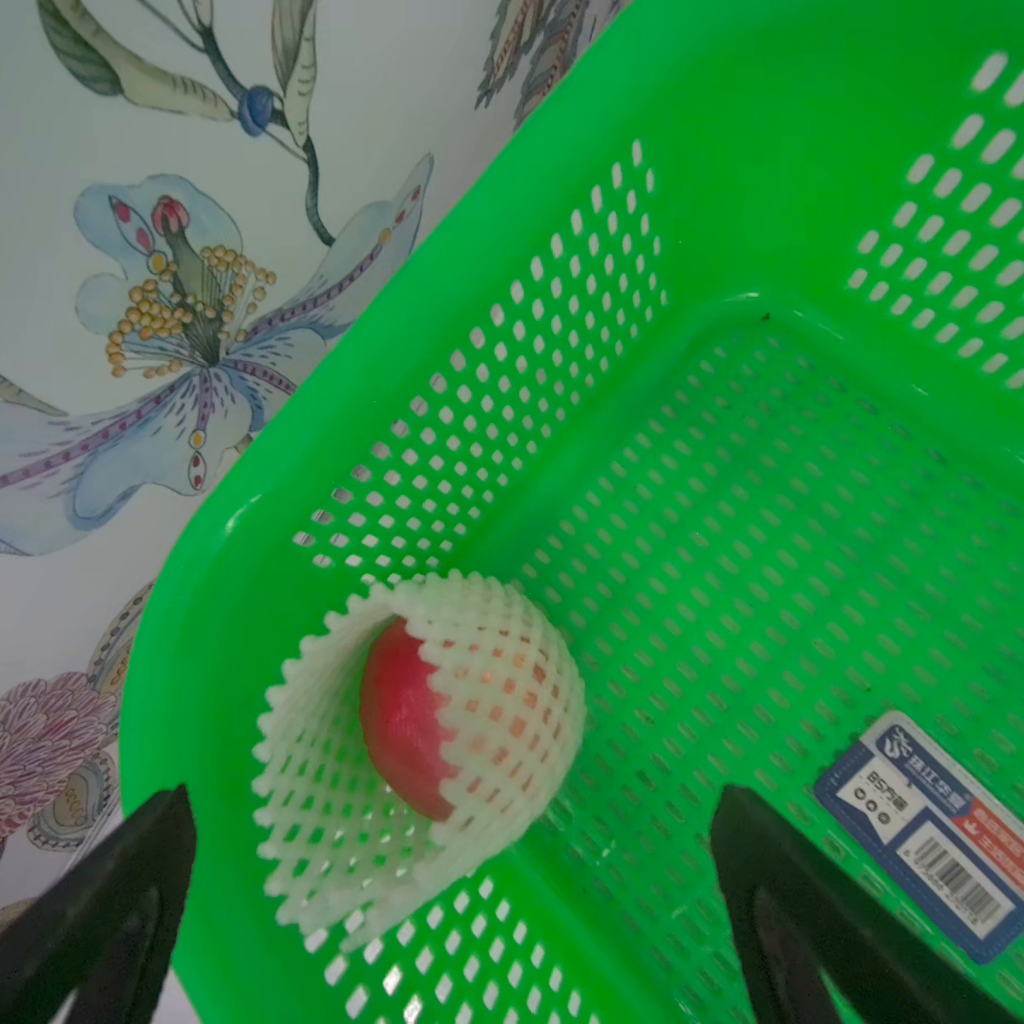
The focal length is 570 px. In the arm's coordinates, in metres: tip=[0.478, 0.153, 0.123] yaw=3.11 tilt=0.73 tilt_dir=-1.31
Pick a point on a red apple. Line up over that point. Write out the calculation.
Red apple: at (386, 723)
Spot straight below the gripper: (506, 760)
Offset right in the image ≈ -0.031 m
Offset up in the image ≈ 0.007 m
Image right, in the arm's axes = (cos(yaw), sin(yaw)) = (cos(3.11), sin(3.11)) = (-1.000, 0.032)
Image up, in the arm's axes = (-sin(yaw), cos(yaw)) = (-0.032, -1.000)
Move = offset right × image right + offset up × image up = -0.031 × (-1.000, 0.032) + 0.007 × (-0.032, -1.000) = (0.031, -0.008) m
Target = tip + move = (0.478, 0.153) + (0.031, -0.008) = (0.509, 0.145) m
Length of the move = √(0.031² + (-0.008)²) = 0.032 m
Lined up already (within 0.02 m)? 0.032 ≥ 0.02, so no
